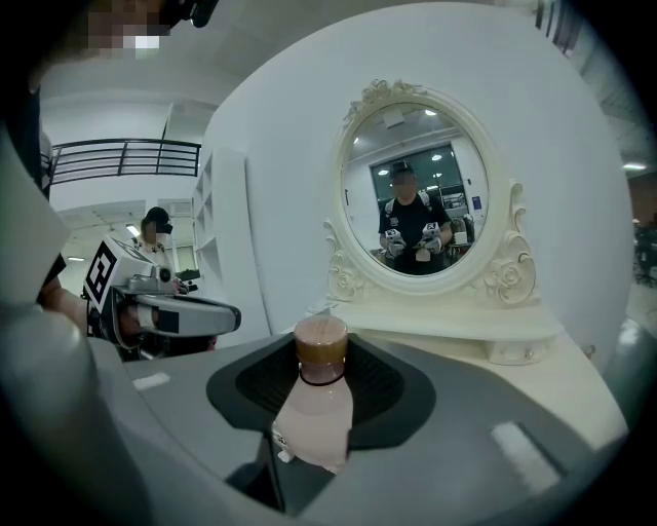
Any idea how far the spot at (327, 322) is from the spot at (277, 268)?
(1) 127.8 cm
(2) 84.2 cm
(2) 84.2 cm

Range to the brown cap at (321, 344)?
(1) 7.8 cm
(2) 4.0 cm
(1) 7.8 cm

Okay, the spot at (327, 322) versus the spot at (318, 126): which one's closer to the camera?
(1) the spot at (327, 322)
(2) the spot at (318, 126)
(1) the spot at (327, 322)

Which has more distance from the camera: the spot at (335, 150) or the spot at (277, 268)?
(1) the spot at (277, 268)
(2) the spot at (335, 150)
(1) the spot at (277, 268)

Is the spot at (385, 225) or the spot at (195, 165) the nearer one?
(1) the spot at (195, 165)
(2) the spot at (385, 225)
(2) the spot at (385, 225)

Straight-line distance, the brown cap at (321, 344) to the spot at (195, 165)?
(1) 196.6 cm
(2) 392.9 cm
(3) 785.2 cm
(2) 392.9 cm

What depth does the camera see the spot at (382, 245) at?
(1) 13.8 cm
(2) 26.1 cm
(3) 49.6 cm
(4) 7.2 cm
(3) 49.6 cm

